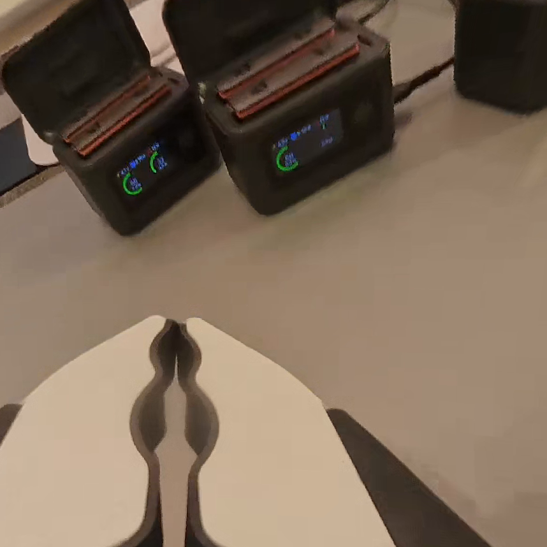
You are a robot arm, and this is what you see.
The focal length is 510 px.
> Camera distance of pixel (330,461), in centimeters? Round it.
8 centimeters
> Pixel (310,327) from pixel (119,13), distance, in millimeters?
196 millimeters
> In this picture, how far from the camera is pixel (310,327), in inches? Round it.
9 inches
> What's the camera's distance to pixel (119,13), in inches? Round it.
11 inches
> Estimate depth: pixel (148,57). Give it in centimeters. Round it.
30 centimeters
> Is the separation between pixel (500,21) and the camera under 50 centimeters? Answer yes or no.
Yes
